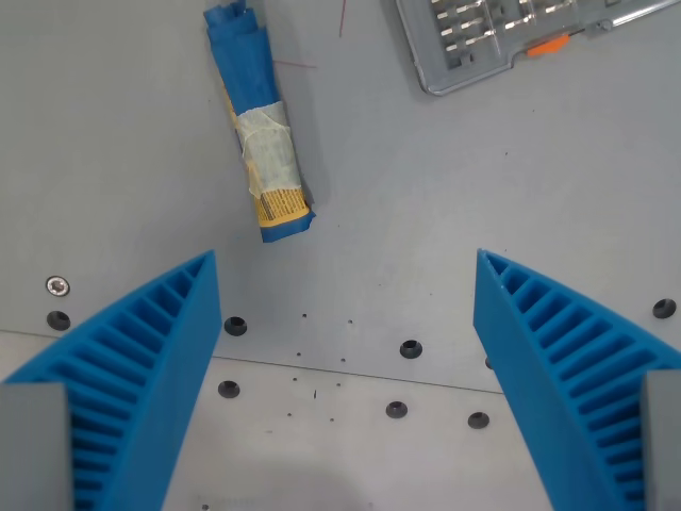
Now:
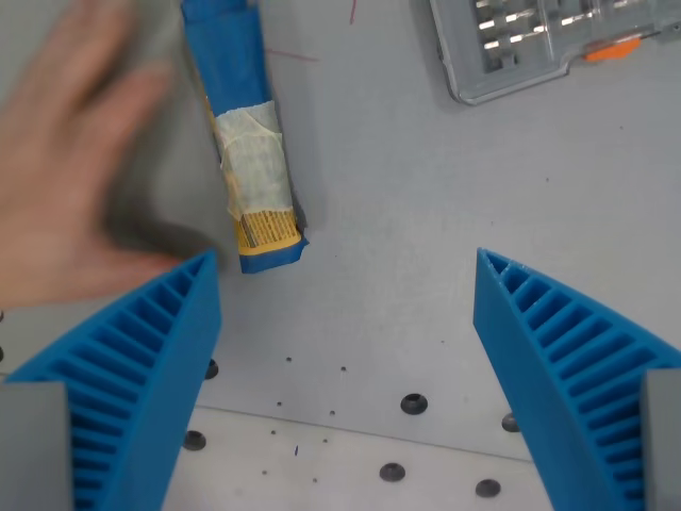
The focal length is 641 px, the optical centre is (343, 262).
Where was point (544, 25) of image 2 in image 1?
[491, 29]
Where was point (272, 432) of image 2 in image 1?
[294, 379]
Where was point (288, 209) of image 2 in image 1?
[298, 187]
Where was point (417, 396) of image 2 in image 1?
[414, 343]
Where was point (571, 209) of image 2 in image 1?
[528, 176]
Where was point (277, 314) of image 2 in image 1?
[293, 277]
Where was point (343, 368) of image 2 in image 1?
[350, 321]
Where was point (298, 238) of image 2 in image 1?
[306, 211]
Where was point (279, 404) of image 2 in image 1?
[298, 354]
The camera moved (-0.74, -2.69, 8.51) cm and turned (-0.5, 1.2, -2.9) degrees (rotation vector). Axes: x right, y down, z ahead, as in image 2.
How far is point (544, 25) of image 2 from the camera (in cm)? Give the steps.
Same point in image 1: (491, 29)
Lens distortion: small
With the camera's turn undone = (491, 29) rotated by (0.5, -1.2, 2.9) degrees = (489, 31)
Parallax in x = 489 - 544 = -55 px
Pixels from centre = 489 - 343 = 146 px
Depth = (focal length * move right - pixels from centre * move ahead) / parallax = (641 * (-0.74) - 146 * 8.51) / (-55) = (-474.34 - 1242.46) / (-55) = -1716.8 / (-55) = 31.2 cm
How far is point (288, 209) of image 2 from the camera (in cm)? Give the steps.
Same point in image 1: (298, 187)
Lens distortion: small
With the camera's turn undone = (298, 187) rotated by (0.5, -1.2, 2.9) degrees = (288, 179)
Parallax in y = 179 - 209 = -30 px
Pixels from centre = 179 - 262 = -83 px
Depth = (focal length * move down - pixels from centre * move ahead) / parallax = (641 * (-2.69) - (-83) * 8.51) / (-30) = (-1724.29 - (-706.33)) / (-30) = -1017.96 / (-30) = 33.9 cm
